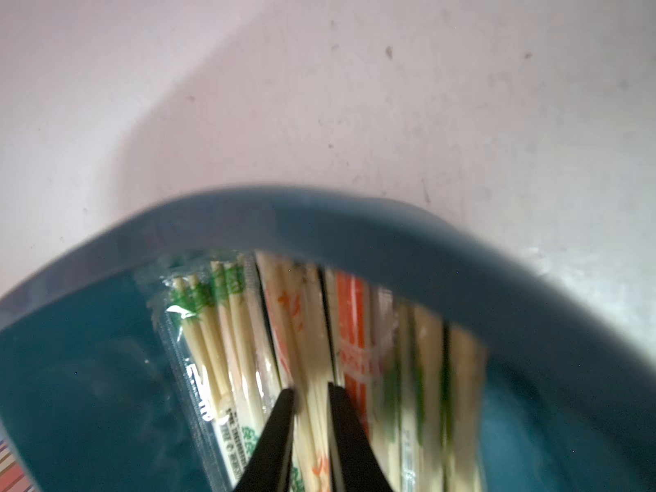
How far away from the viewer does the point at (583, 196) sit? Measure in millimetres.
~69 mm
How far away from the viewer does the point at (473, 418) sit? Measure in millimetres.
~83 mm
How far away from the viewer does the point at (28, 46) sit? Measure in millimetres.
~120 mm
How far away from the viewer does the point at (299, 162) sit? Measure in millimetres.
~92 mm
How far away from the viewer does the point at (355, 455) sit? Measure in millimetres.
~65 mm
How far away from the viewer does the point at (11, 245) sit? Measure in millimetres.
~180 mm
